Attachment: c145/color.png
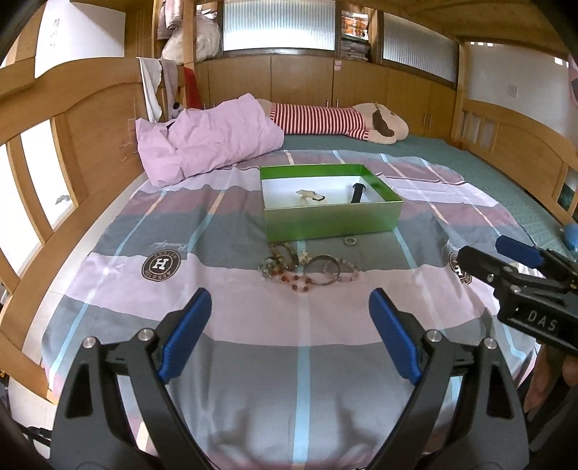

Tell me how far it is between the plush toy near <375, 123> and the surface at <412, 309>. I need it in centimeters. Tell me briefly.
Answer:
roughly 104.6 cm
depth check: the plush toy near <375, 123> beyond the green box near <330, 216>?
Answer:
Yep
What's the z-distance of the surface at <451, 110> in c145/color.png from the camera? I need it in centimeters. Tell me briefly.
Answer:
Around 121.8 cm.
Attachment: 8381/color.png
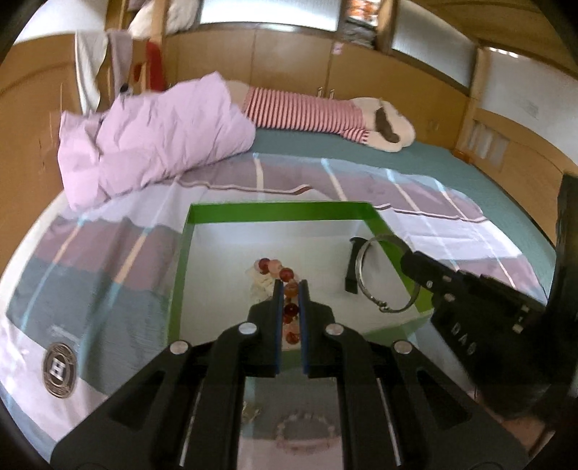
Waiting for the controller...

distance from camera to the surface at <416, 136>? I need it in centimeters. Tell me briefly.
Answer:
Roughly 115.8 cm from the viewpoint.
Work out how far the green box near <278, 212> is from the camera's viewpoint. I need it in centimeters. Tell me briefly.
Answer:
It's 31.9 cm away.
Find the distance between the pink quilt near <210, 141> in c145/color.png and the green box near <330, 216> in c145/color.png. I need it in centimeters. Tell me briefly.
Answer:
It's about 50.6 cm.
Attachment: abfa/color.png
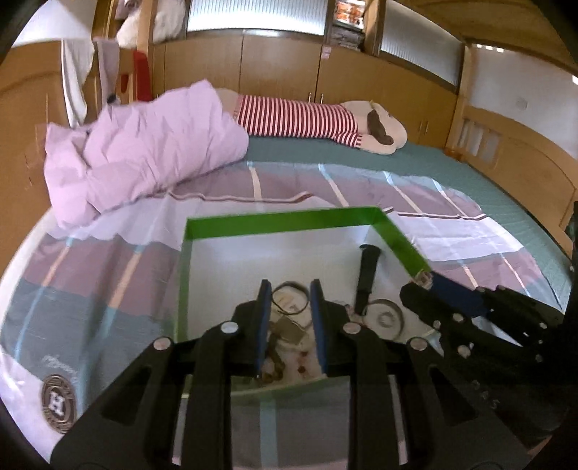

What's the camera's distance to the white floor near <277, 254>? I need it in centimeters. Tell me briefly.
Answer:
Depth: 30.7 cm.
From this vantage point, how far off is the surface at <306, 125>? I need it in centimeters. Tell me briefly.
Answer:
Maybe 82.9 cm.
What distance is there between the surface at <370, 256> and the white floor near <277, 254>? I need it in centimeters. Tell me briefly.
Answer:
That's roughly 13.1 cm.
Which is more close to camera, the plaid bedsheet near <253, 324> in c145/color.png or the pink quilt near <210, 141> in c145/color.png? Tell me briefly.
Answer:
The nearer one is the plaid bedsheet.
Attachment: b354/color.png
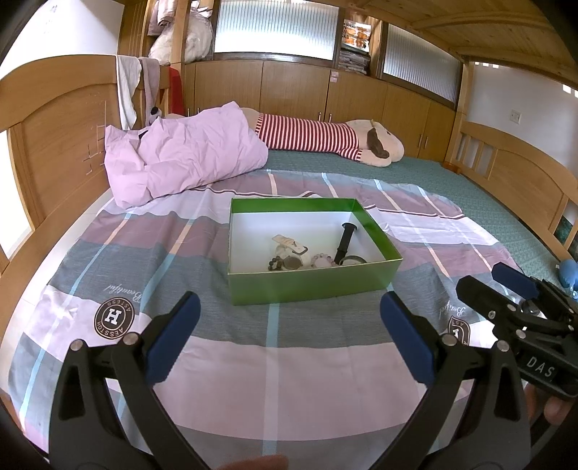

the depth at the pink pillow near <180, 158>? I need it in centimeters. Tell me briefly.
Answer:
56.1 cm.
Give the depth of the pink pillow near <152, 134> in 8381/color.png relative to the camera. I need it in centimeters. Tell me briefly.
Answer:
That's 40.1 cm.
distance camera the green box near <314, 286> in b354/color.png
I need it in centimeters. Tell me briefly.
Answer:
Depth: 31.8 cm.
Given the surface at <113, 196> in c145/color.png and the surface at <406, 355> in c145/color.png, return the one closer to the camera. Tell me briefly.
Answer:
The nearer one is the surface at <406, 355> in c145/color.png.
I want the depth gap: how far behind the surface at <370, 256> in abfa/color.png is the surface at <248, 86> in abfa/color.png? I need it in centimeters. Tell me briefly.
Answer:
That's about 59.5 cm.
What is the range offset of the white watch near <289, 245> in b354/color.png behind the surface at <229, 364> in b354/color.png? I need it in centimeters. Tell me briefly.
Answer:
About 12.1 cm further away.
